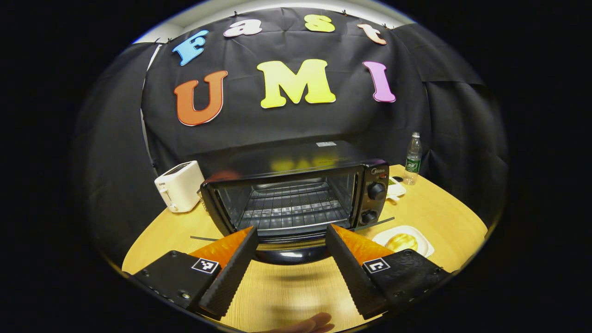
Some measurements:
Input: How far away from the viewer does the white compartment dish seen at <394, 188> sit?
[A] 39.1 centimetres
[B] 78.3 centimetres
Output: A
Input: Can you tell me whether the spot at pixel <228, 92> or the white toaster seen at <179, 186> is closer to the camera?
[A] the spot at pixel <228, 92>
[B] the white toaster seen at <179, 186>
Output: B
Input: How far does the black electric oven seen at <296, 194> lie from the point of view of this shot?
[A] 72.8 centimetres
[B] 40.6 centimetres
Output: B
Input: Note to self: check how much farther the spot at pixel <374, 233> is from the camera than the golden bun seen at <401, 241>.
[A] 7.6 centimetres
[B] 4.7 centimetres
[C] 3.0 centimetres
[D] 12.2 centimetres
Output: A
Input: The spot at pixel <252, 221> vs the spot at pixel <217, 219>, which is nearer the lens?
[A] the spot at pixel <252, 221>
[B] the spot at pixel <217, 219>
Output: B
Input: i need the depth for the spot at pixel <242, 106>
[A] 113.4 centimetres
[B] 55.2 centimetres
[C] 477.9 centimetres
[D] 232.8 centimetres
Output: B
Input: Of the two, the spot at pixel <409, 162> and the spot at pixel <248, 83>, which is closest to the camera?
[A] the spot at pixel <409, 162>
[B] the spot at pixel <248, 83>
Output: A
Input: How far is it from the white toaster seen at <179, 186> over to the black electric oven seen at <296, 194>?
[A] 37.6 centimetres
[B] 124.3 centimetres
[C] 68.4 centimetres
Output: A
